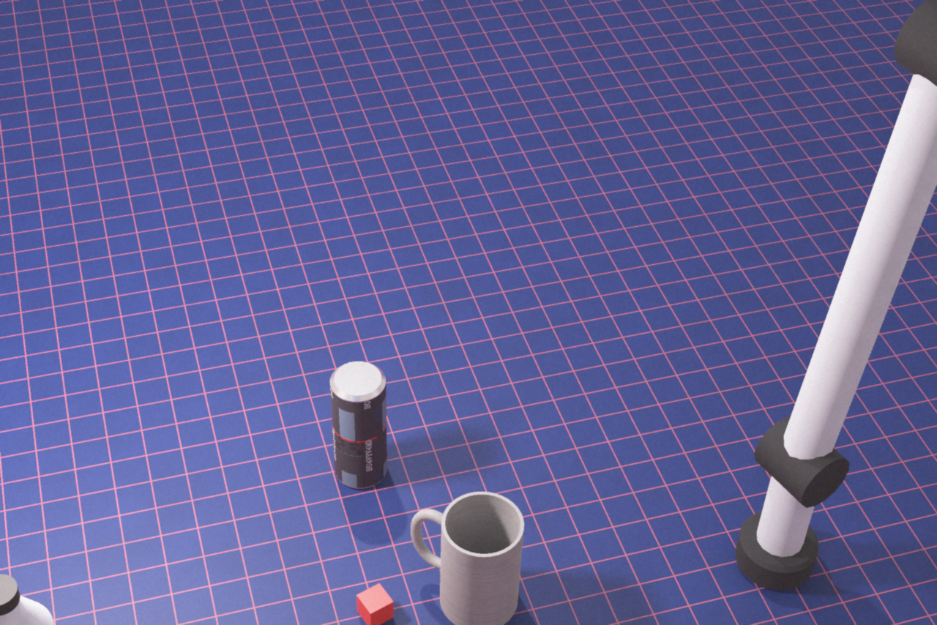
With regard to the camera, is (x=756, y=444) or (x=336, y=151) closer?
(x=756, y=444)

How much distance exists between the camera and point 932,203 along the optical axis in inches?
71.20

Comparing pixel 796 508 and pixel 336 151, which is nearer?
pixel 796 508

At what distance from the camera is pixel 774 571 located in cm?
134.8

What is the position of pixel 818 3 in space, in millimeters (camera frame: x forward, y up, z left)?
(2153, 460, -520)

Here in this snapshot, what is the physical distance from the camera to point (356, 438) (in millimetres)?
1391

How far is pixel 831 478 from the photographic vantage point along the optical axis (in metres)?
1.28

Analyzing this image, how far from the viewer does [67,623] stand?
1321mm

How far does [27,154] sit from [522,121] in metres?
0.64

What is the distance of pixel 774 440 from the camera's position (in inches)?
50.60

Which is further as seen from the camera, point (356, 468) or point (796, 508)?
point (356, 468)

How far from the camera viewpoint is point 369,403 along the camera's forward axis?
136.2cm

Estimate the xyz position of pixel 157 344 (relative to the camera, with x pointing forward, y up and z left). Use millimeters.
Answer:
(1588, -35, 342)

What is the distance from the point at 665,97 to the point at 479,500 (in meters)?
0.84

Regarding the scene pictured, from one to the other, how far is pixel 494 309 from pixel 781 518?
1.493 ft

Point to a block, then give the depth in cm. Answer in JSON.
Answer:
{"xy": [375, 605], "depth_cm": 131.5}

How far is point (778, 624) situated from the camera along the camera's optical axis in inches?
52.82

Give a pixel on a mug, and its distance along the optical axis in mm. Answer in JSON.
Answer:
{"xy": [472, 574], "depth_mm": 1270}

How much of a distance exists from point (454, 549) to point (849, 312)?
392 millimetres
